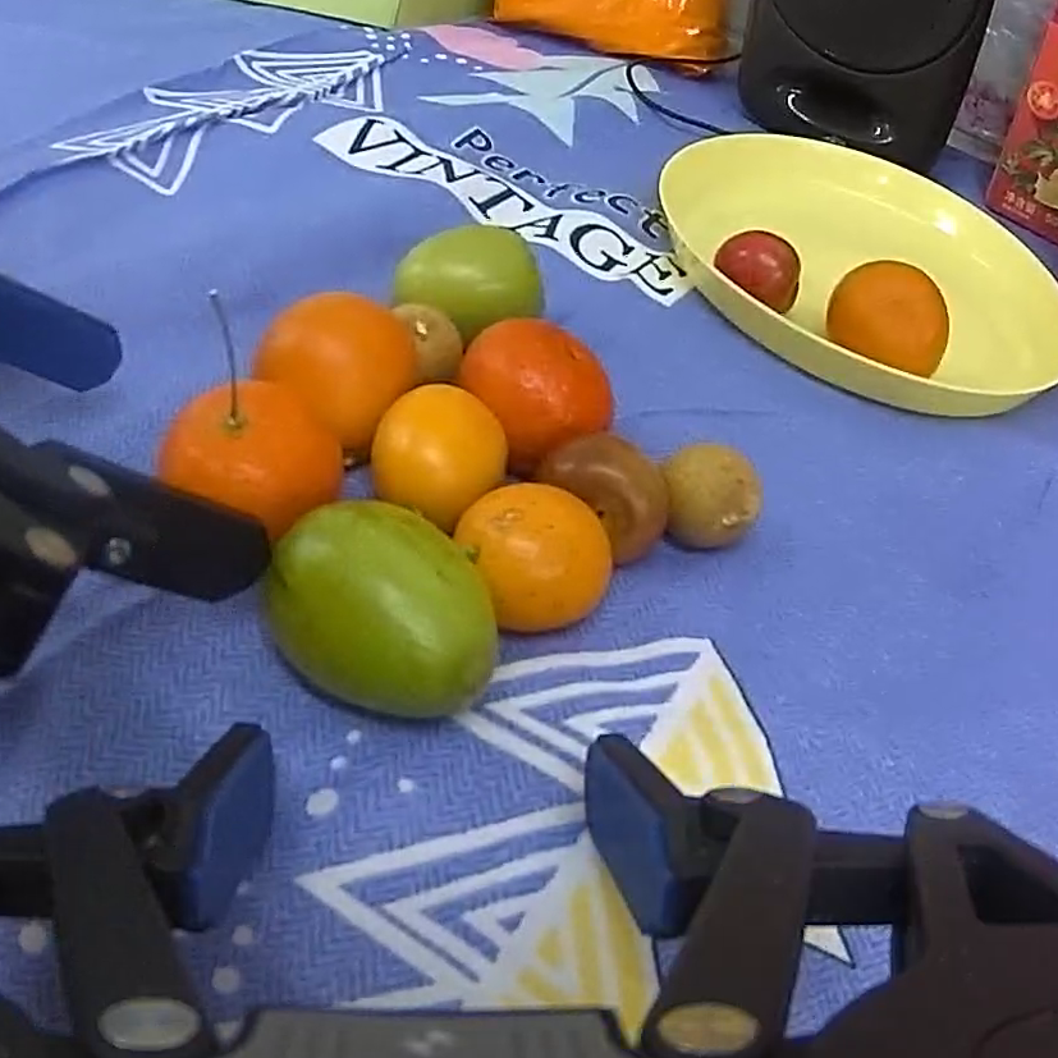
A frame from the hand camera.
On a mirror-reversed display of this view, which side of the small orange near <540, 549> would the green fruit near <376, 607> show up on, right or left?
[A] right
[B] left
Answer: A
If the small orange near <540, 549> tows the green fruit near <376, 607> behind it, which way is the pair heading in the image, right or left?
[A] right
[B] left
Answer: A
